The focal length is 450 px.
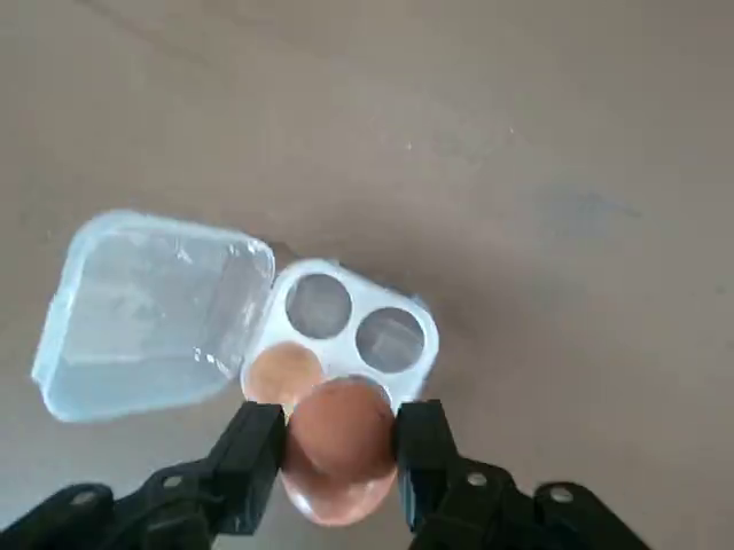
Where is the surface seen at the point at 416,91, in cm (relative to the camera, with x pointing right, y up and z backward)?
(2.8, 11.3, -26.5)

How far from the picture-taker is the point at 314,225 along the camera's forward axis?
285 millimetres

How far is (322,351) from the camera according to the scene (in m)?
0.27

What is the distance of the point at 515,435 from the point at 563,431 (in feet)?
0.10

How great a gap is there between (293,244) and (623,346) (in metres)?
0.22

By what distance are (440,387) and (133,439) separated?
230 mm

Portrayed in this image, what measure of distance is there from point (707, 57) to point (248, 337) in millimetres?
305

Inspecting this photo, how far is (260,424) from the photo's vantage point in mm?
119

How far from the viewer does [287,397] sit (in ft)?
0.80

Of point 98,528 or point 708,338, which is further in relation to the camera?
point 708,338

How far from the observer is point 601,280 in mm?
270

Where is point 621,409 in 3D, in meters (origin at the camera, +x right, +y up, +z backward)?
(0.161, -0.083, -0.282)

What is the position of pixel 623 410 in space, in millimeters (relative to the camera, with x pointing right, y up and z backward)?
(162, -84, -282)

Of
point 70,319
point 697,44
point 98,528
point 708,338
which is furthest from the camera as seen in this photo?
point 708,338

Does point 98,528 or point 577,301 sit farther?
point 577,301

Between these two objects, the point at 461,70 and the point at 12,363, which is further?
the point at 12,363

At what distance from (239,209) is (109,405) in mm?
137

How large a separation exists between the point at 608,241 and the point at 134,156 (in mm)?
306

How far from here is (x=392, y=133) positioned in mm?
270

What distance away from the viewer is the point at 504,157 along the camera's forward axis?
0.870ft

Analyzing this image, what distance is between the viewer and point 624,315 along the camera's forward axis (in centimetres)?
27.2

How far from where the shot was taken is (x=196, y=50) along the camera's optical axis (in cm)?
27.5

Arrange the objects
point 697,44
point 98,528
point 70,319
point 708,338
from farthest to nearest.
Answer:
1. point 708,338
2. point 697,44
3. point 70,319
4. point 98,528
